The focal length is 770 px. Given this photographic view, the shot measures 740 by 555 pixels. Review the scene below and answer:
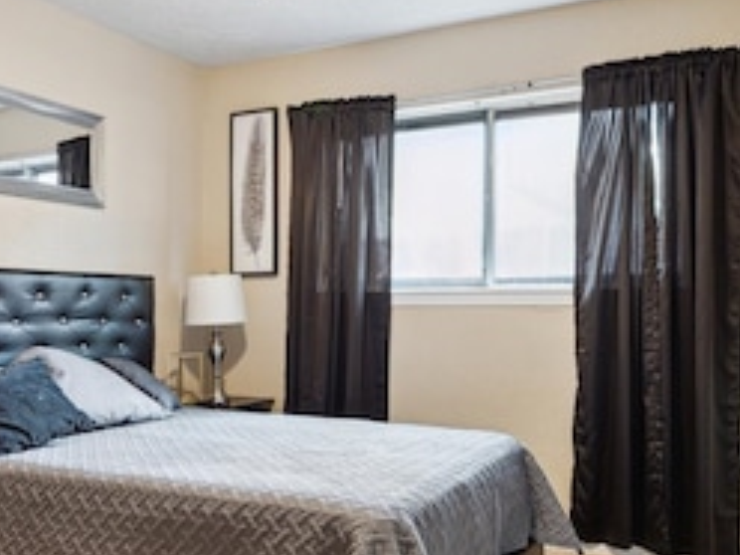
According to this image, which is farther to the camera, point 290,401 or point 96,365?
point 290,401

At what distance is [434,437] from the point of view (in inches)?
115

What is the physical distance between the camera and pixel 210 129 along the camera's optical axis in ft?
14.7

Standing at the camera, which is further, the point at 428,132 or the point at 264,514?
the point at 428,132

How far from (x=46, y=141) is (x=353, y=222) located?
5.00 feet

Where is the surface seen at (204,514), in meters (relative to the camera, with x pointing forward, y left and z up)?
(2.00, 0.45, -0.63)

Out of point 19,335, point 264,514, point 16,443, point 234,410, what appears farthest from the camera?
point 234,410

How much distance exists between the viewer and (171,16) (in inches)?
144

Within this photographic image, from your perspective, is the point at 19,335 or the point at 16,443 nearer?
the point at 16,443

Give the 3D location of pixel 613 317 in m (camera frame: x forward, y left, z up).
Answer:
(3.45, -1.05, -0.19)

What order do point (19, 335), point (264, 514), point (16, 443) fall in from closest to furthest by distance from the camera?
point (264, 514) < point (16, 443) < point (19, 335)

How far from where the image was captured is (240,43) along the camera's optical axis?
407 centimetres

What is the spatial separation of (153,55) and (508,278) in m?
2.21

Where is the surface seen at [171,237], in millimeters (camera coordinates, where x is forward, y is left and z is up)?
(4241, 1123, 216)

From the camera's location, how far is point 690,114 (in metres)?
3.34

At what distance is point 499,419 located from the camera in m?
3.73

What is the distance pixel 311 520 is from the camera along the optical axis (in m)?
1.89

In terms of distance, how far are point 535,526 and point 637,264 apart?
124 cm

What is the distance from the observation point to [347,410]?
3.90 m

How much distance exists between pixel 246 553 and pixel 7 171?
7.02 ft

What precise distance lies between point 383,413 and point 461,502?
1655 mm

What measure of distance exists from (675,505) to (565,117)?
1.81m

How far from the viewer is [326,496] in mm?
1957
